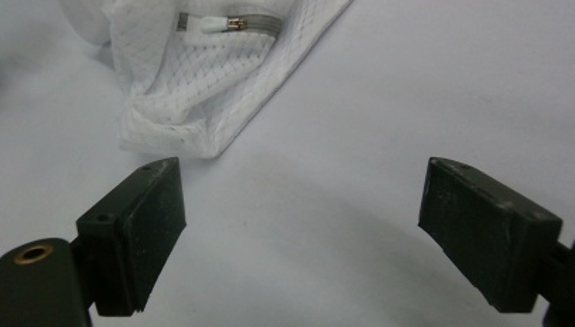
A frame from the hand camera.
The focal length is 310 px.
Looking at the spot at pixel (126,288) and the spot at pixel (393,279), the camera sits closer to the spot at pixel (126,288).
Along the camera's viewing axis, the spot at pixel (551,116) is 13.9 cm out.
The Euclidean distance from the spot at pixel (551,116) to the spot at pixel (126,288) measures 17.8 cm.
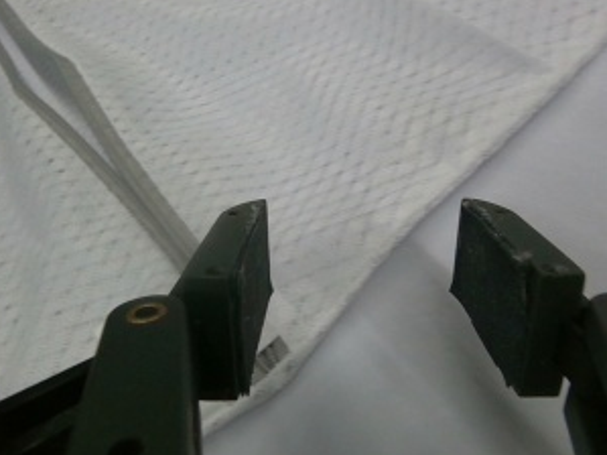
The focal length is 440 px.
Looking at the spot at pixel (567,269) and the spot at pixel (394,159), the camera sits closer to the spot at pixel (567,269).
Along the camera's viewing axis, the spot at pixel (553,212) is 12.3 cm out.
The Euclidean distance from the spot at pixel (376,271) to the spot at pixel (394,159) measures 4.0 cm.
